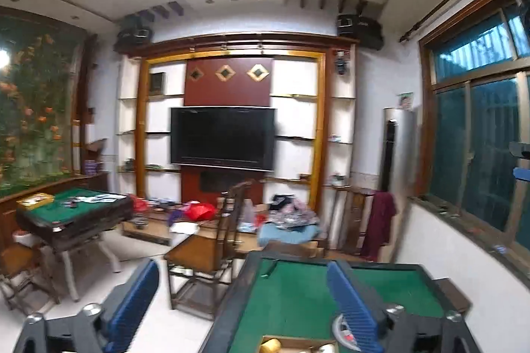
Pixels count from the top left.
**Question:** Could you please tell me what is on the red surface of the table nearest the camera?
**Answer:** The surface of the nearest table is actually green rather than red, and there is an open box with some items on it near the bottom of the photo.

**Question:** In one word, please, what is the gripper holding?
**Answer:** Nothing

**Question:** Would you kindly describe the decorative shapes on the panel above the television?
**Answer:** The panel has a row of three diamond shapes on it.

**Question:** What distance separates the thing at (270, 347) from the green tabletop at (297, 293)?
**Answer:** 320 mm

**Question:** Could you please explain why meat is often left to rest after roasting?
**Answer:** Resting lets the juices settle back through the meat, so it stays moister when it is sliced.

